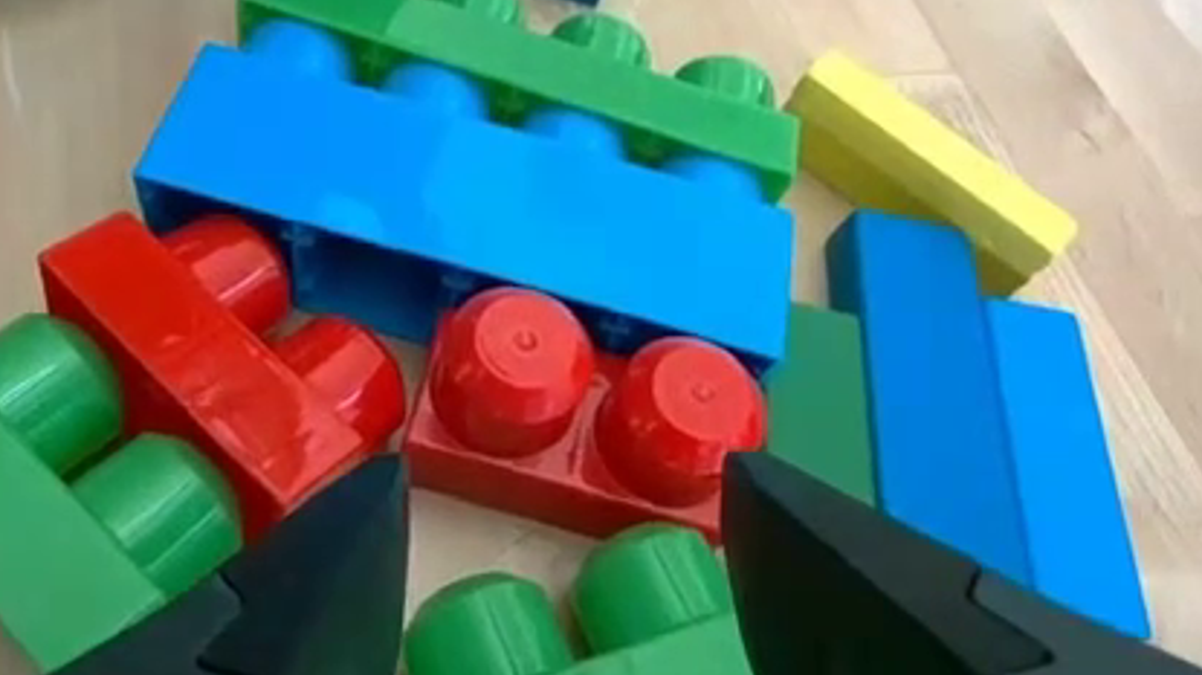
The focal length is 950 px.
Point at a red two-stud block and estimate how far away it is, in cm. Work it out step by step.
Position in the image: (572, 438)
Edge pixels: (557, 526), (608, 357)
Span in pixels = √((608 − 557)² + (526 − 357)²) = 177 px
Actual span ≈ 3.4 cm
Distance from the camera = focal length × actual span / span in pixels = 950 × 3.4 / 177 = 18.2 cm
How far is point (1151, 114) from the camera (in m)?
0.282
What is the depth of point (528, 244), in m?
0.180
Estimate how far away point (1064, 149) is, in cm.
26.8
